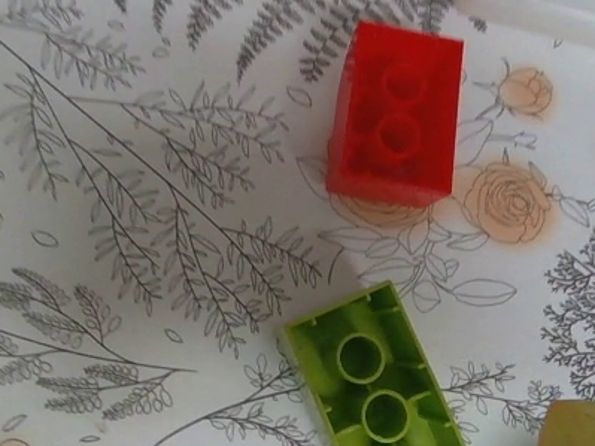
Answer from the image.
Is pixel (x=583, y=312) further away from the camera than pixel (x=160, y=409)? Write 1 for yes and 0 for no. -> 1
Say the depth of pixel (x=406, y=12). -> 20.1 cm.
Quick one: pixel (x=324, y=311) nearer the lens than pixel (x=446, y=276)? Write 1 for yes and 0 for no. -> 1
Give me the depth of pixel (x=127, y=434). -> 15.9 cm.
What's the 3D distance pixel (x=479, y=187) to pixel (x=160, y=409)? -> 12.1 cm.
